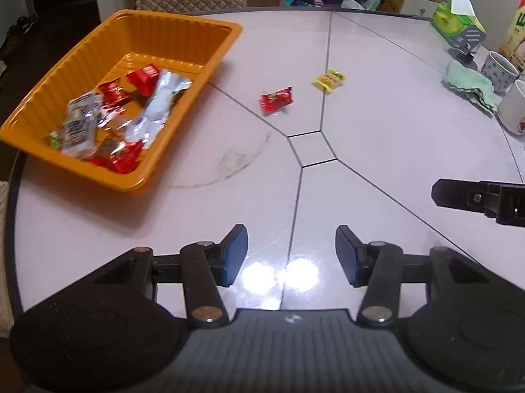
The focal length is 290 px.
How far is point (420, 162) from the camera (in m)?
0.358
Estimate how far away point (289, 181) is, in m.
0.305
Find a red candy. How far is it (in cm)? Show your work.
Location: (279, 99)
Opposite edges: (261, 105), (291, 96)
Apparent size = √((291 − 261)² + (105 − 96)²) = 31 px
True size ≈ 4.0 cm
Distance = focal length × true size / apparent size = 290 × 4.0 / 31 = 37.4 cm
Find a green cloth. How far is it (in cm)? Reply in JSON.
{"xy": [474, 85], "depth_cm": 47.4}
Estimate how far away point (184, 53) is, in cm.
38.1
